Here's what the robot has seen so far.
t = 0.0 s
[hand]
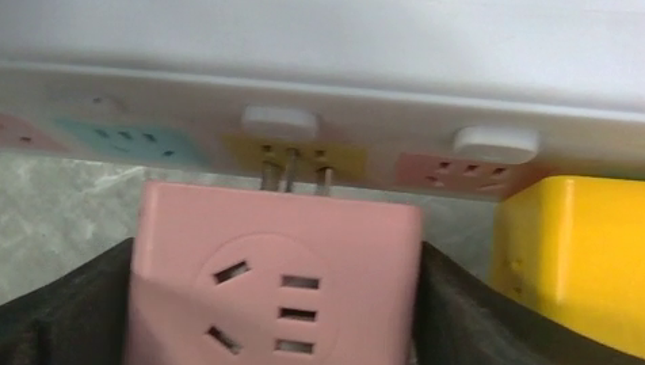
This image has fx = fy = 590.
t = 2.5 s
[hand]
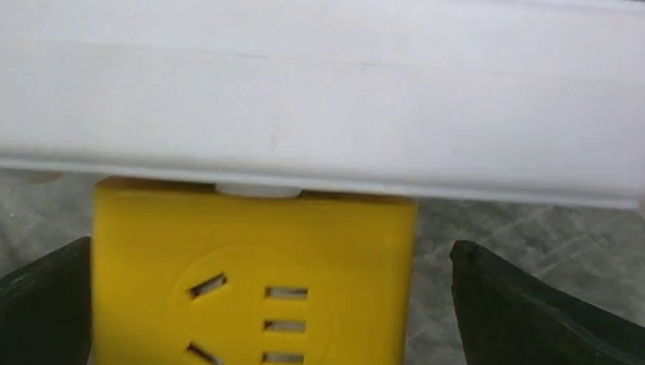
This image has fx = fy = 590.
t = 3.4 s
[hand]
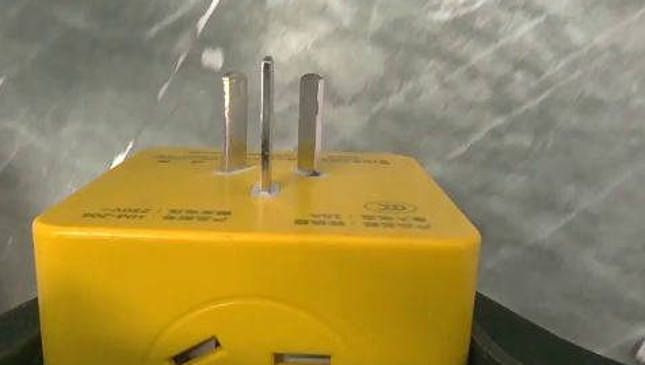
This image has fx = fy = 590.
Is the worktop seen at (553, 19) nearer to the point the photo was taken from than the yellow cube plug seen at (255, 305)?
No.

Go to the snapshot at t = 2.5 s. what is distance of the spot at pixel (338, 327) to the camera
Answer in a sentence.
Relative to the camera, the spot at pixel (338, 327) sits at a depth of 99 millimeters.

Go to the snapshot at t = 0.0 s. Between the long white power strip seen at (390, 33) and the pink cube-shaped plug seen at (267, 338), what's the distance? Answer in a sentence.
The direct distance between the long white power strip seen at (390, 33) and the pink cube-shaped plug seen at (267, 338) works out to 61 millimeters.

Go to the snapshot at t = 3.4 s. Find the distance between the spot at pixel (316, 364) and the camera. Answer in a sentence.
The z-distance from the camera to the spot at pixel (316, 364) is 81 millimeters.

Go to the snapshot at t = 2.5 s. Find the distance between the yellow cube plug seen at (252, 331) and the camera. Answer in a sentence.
The yellow cube plug seen at (252, 331) appears at a camera distance of 99 millimeters.

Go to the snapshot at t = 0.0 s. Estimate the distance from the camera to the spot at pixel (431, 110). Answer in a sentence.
The z-distance from the camera to the spot at pixel (431, 110) is 100 millimeters.

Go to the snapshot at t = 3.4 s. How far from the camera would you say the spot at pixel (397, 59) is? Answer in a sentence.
The spot at pixel (397, 59) appears at a camera distance of 176 millimeters.

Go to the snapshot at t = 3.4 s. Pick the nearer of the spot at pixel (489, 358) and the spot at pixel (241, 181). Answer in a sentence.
Looking at the spot at pixel (489, 358) and the spot at pixel (241, 181), the camera sits closer to the spot at pixel (489, 358).

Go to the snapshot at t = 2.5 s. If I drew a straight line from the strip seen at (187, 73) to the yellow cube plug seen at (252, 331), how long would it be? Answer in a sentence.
In the real scene, the strip seen at (187, 73) and the yellow cube plug seen at (252, 331) are separated by 47 millimeters, point to point.

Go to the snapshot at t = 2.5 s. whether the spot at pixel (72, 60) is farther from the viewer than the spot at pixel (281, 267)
No.

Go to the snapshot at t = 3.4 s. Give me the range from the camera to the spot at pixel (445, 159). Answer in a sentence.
The range from the camera to the spot at pixel (445, 159) is 177 millimeters.

